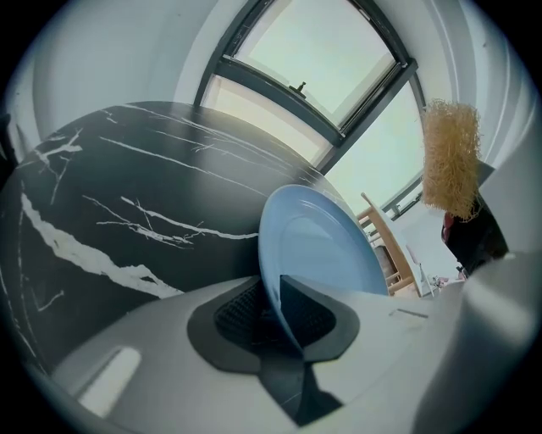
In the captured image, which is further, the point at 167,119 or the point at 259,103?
the point at 259,103

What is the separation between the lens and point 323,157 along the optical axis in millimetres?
892

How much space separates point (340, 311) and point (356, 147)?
46.95 inches

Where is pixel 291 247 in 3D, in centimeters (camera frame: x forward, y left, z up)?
(15.1, -2.6, -3.9)

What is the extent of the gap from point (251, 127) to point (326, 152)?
69.3 cm

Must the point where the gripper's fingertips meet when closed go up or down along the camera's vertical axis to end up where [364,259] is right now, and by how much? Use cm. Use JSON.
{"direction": "down", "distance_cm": 3.3}

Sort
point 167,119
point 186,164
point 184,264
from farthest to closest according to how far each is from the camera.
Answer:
point 167,119, point 186,164, point 184,264

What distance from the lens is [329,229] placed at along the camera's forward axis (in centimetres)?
20.7

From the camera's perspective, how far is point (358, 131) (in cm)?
68.4

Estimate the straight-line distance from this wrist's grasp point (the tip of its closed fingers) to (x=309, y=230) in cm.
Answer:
9.2

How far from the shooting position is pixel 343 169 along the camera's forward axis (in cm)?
100.6

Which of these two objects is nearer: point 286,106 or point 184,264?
point 184,264

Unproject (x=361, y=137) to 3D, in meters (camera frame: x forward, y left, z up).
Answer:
(0.783, -0.710, 0.602)

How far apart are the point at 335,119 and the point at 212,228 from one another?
1044 mm

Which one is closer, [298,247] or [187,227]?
[187,227]

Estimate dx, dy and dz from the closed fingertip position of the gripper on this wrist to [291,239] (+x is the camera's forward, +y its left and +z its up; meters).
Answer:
(0.046, -0.019, 0.023)

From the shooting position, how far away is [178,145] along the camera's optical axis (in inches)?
6.32

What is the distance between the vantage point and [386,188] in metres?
1.328

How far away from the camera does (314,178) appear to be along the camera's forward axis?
0.397m

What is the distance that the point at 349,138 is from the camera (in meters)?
0.723

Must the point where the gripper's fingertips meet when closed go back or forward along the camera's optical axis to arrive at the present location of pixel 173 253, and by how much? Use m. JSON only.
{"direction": "back", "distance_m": 0.025}

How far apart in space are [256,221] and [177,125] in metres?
0.260

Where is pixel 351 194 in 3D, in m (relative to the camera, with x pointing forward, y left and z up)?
(1.300, -0.930, 0.231)

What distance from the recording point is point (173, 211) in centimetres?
10.4

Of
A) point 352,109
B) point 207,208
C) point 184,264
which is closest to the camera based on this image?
point 184,264

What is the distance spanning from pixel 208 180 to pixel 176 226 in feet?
0.250
